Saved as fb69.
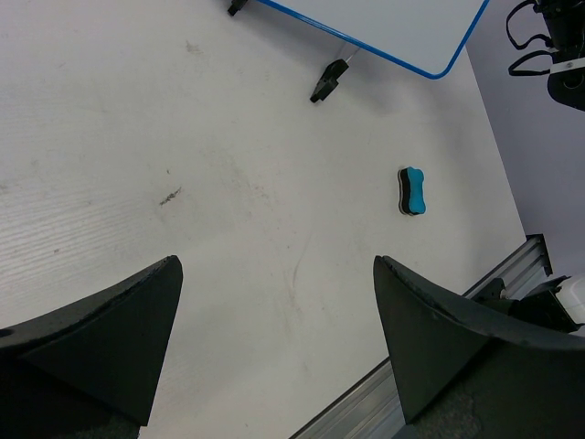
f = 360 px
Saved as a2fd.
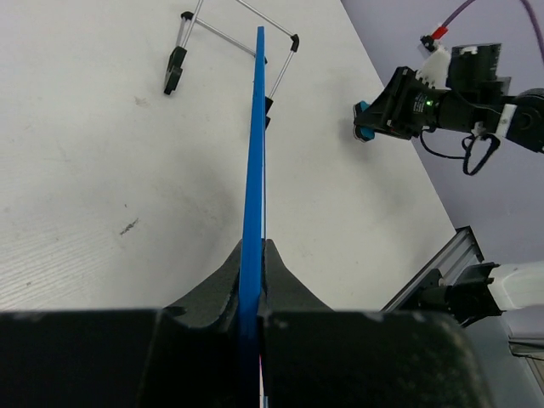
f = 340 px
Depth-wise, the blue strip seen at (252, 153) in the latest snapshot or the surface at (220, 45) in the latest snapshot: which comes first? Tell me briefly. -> It's the blue strip seen at (252, 153) in the latest snapshot.
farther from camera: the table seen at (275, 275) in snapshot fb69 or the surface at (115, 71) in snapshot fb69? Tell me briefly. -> My answer is the table seen at (275, 275) in snapshot fb69.
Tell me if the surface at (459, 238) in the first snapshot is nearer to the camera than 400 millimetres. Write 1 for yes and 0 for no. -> 0
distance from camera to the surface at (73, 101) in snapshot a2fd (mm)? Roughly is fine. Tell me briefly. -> About 393 millimetres from the camera.
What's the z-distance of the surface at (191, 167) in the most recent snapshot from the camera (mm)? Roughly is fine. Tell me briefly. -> About 457 millimetres.
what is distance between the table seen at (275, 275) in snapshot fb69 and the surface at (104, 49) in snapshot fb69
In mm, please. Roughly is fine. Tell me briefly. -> Best guess: 289 millimetres.
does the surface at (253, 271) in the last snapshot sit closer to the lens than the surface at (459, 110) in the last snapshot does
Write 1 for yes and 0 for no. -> 1
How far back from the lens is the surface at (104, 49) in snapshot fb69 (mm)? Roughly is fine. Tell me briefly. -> I'd estimate 346 millimetres.
